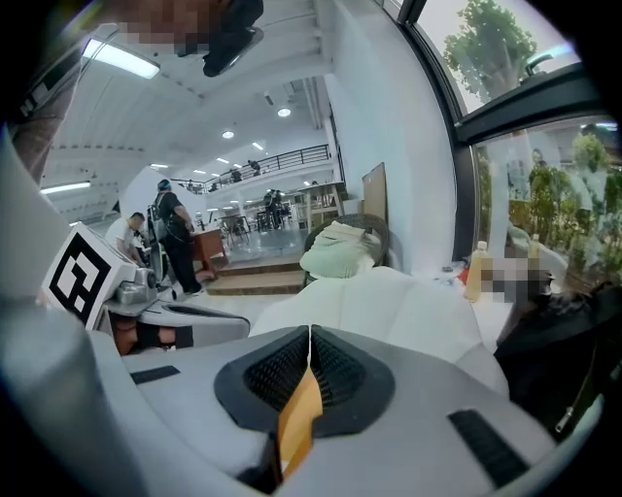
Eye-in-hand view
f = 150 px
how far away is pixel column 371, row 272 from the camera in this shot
Looks like 0.51 meters.

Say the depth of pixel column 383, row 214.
Maybe 0.92 meters.

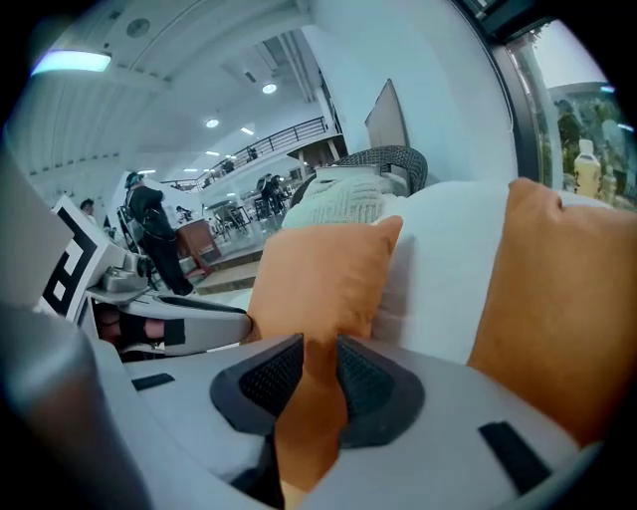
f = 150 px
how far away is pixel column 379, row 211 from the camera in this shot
Looks like 0.28 meters.

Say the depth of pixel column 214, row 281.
Maybe 1.33 meters.

